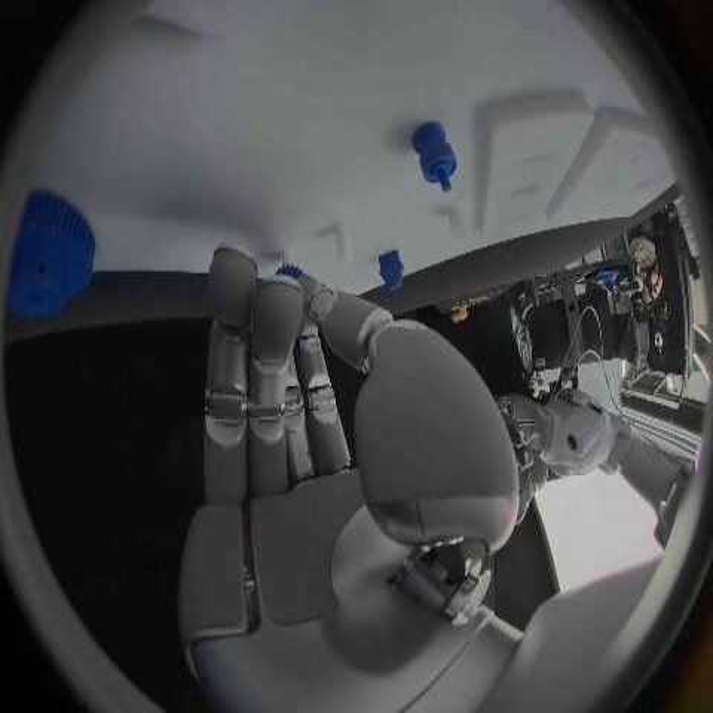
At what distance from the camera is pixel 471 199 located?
9.6 centimetres

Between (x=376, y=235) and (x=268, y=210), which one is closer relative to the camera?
(x=268, y=210)

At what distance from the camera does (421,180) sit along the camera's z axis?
0.08 metres

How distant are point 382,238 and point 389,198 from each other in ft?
0.14

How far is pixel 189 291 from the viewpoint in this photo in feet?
0.43

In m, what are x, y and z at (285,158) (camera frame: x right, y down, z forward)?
(-0.023, -0.057, 0.056)

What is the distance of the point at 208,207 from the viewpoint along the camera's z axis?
0.06 meters

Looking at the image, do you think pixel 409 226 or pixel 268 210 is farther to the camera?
pixel 409 226

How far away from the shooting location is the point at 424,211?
0.353 ft

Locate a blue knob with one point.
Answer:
(54, 254)

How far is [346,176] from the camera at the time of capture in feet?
0.24

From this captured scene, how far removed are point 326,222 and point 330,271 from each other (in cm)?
7.0

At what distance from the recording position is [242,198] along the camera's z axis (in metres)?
0.07

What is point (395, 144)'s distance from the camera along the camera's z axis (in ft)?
0.20

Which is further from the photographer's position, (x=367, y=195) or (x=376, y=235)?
(x=376, y=235)

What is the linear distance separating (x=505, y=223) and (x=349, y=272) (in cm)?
14.5

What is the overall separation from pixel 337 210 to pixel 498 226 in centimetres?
13.7

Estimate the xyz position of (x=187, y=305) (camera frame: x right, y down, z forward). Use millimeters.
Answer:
(-157, -40, 153)
